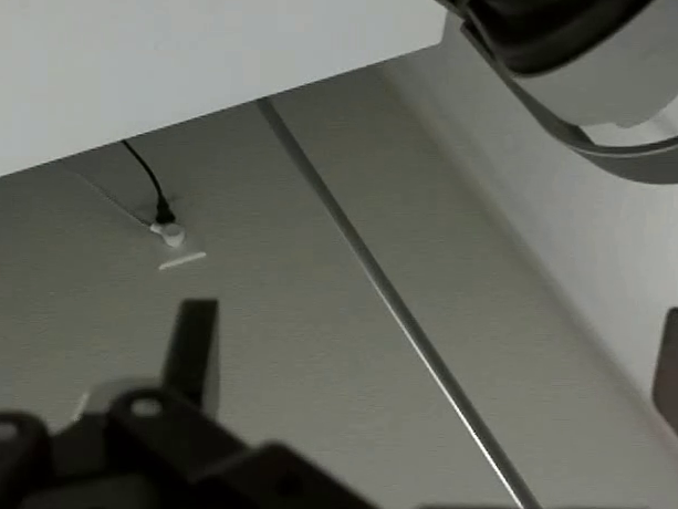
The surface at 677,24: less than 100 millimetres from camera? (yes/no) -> No
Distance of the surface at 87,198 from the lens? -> Around 1127 millimetres
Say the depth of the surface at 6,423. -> Around 106 millimetres
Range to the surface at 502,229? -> Around 1125 millimetres
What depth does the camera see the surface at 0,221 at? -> Around 1100 millimetres
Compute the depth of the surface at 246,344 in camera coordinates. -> Around 1028 millimetres
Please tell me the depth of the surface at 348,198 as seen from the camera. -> Around 1143 millimetres
